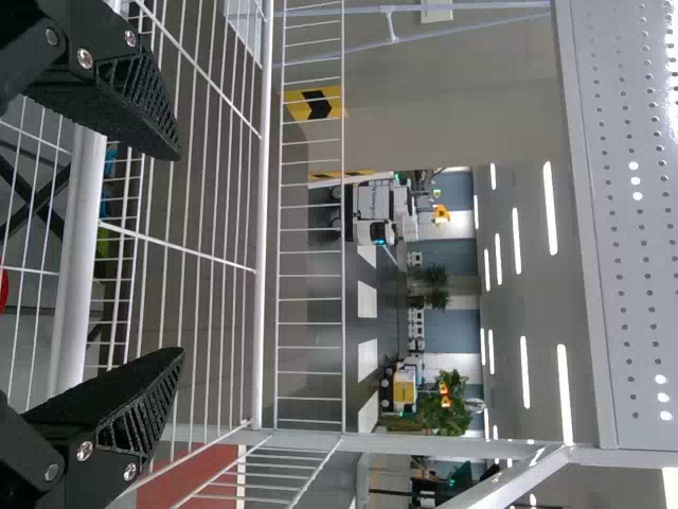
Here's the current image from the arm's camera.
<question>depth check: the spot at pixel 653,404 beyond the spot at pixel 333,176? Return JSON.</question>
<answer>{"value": false}</answer>
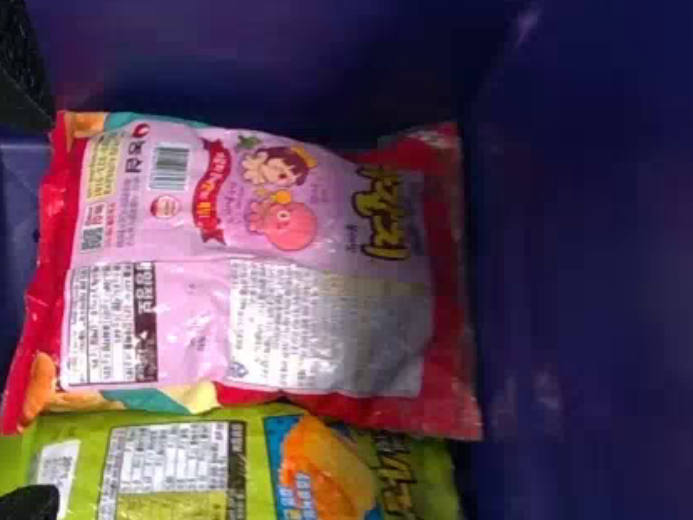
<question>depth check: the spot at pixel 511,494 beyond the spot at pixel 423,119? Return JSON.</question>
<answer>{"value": false}</answer>
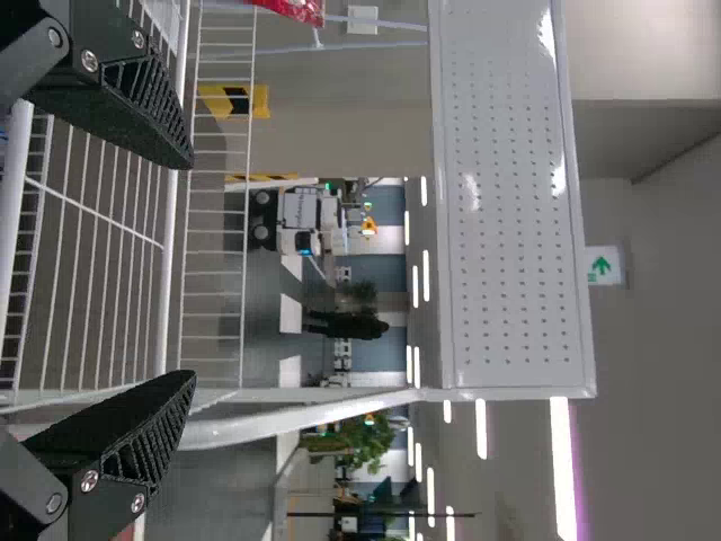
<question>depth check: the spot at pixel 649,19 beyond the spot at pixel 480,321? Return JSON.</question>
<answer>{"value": true}</answer>
